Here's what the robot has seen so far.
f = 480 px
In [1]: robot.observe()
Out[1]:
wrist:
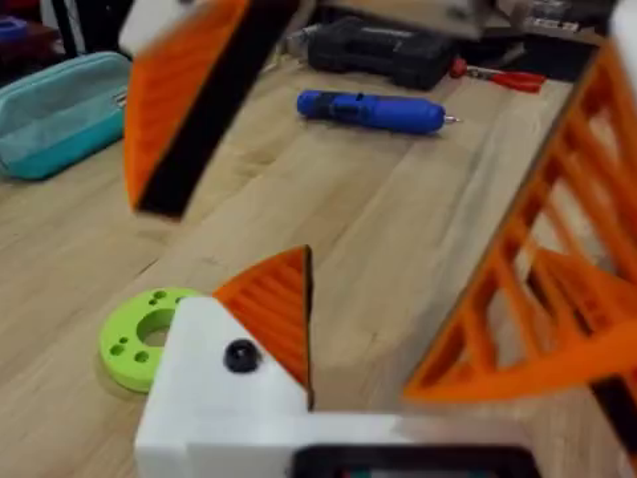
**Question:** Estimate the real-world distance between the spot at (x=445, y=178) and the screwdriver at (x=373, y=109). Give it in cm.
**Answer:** The screwdriver at (x=373, y=109) lies at a distance from the spot at (x=445, y=178) of about 15.1 cm.

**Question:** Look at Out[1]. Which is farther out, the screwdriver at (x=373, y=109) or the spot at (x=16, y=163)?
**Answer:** Between the screwdriver at (x=373, y=109) and the spot at (x=16, y=163), the one lying at greater depth is the screwdriver at (x=373, y=109).

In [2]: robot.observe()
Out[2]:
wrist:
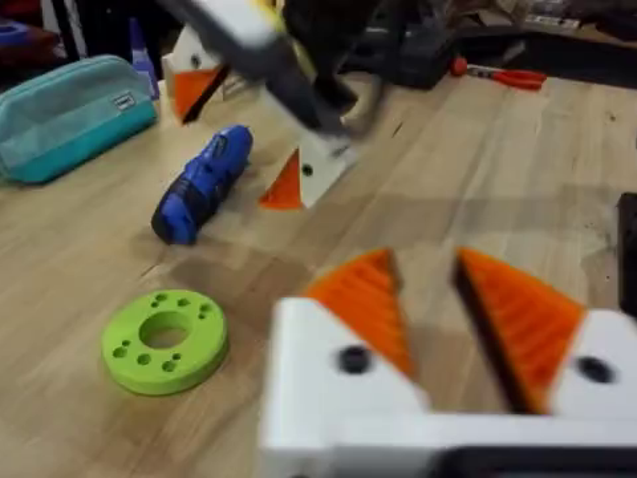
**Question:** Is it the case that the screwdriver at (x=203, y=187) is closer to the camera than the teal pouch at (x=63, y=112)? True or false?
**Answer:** True

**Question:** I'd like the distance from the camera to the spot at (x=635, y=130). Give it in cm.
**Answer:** In this image, the depth of the spot at (x=635, y=130) is roughly 69.8 cm.

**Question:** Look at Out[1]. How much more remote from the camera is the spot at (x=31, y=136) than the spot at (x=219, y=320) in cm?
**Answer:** The difference in camera distance, the spot at (x=31, y=136) minus the spot at (x=219, y=320), is 41.8 cm.

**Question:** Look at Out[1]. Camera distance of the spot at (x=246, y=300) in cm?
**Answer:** The estimated depth of the spot at (x=246, y=300) from the camera is 12.5 cm.

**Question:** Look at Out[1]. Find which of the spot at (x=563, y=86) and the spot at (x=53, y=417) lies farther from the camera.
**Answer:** In terms of distance to the camera, between the spot at (x=563, y=86) and the spot at (x=53, y=417) the larger belongs to the spot at (x=563, y=86).

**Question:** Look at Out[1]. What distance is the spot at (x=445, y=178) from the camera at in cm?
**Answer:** The photo places the spot at (x=445, y=178) at a depth of 58.3 cm.

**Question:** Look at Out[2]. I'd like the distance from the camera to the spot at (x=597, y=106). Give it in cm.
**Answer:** As far as I can tell, the spot at (x=597, y=106) is 77.0 cm from the camera.

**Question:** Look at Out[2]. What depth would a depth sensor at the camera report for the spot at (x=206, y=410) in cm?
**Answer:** In camera coordinates, the spot at (x=206, y=410) has a depth of 32.2 cm.

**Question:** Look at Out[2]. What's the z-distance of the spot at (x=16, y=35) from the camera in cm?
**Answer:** The range from the camera to the spot at (x=16, y=35) is 133.4 cm.

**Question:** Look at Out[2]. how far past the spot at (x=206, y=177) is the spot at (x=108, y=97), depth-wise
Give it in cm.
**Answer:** From the camera, the spot at (x=108, y=97) is more distant than the spot at (x=206, y=177) by 12.5 cm.

